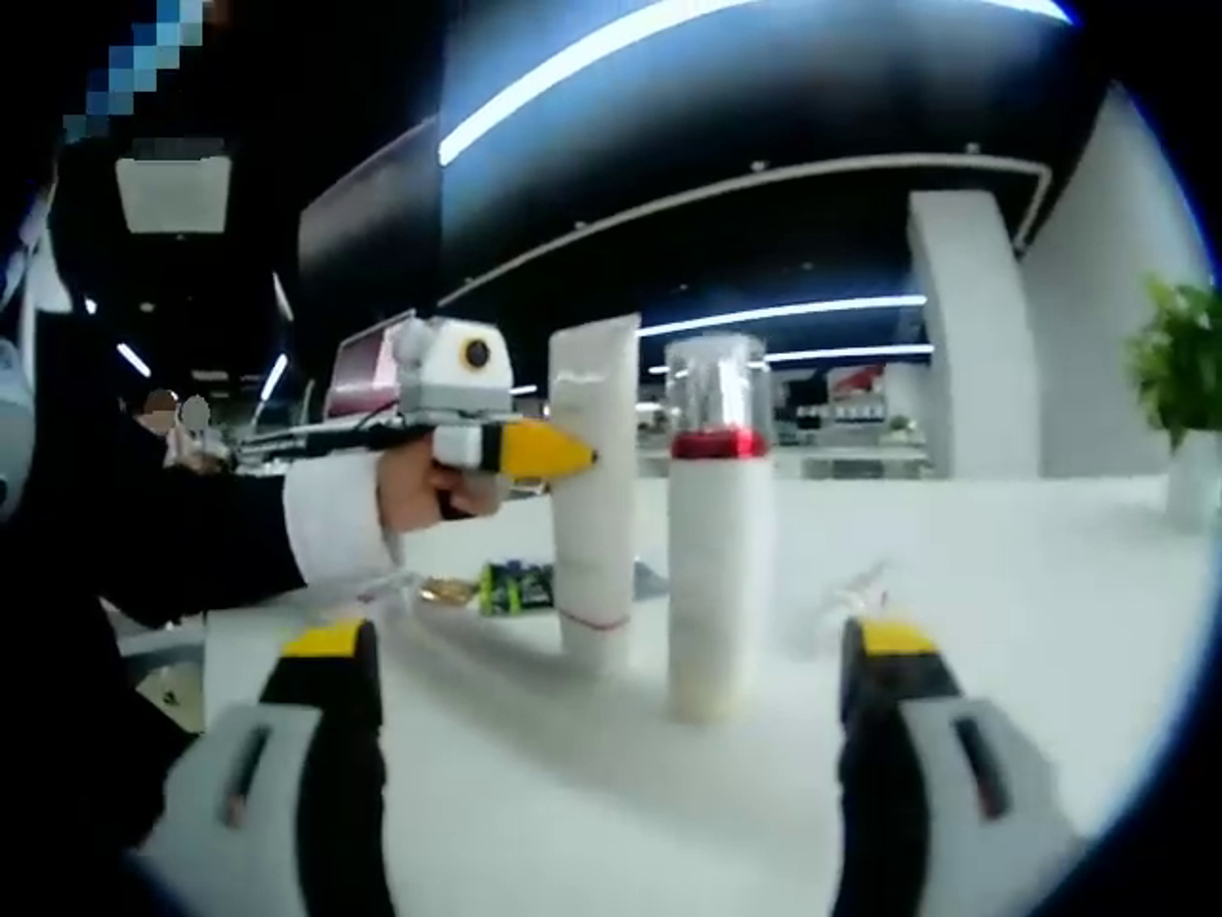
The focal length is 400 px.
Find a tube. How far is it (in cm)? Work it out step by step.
Position in the image: (592, 390)
Opposite edges: (553, 493), (633, 495)
Span in the image = √((633 − 553)² + (495 − 493)²) = 80 px
True span ≈ 4.1 cm
Depth = focal length × true span / span in the image = 400 × 4.1 / 80 = 20.5 cm
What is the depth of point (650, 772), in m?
0.124
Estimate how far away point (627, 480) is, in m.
0.196
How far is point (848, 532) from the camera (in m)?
0.456
